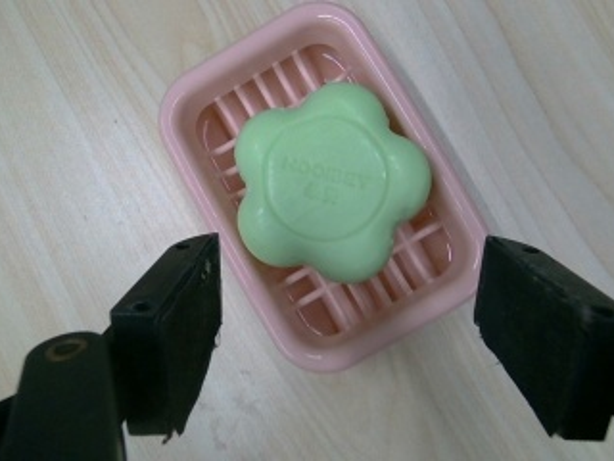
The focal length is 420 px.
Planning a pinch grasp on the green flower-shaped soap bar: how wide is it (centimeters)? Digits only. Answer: 6.0
